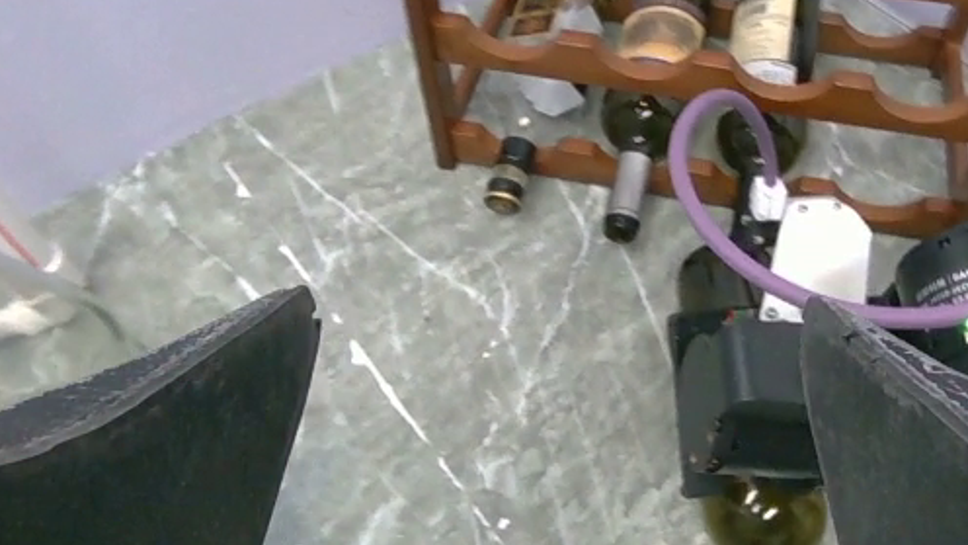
Which side of the bottle at pixel <762, 516> do I put my fingers on to slide it closer to the gripper, left or right, in the camera view? Format: JSON
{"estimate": "right"}

If a hook dragged the bottle at pixel <762, 516> horizontally until it lined up with the picture's centre, would it move left or right? Format: JSON
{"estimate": "left"}

